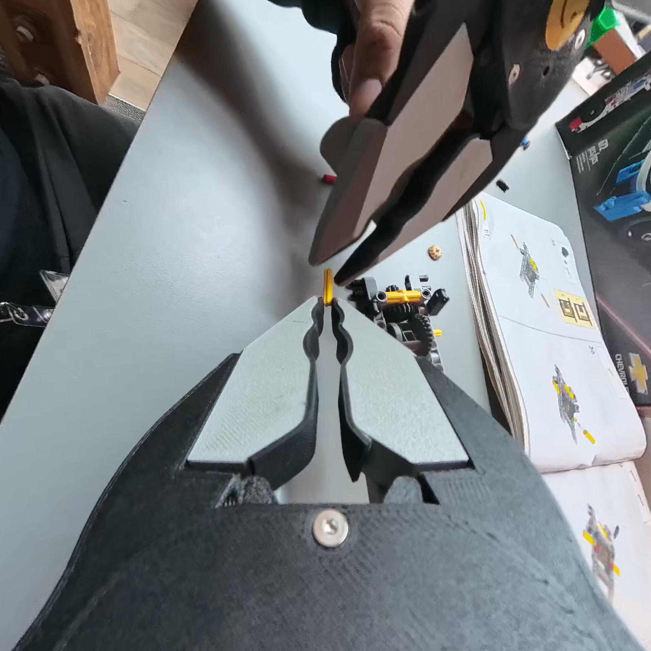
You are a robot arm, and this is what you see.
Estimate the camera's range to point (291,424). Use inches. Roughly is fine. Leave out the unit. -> 3
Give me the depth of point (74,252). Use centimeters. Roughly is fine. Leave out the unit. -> 22
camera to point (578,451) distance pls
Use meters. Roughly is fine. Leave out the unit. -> 0.23
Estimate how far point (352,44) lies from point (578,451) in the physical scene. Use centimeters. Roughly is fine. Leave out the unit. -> 33
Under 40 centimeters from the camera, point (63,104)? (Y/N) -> Y
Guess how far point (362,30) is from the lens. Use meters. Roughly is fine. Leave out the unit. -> 0.13
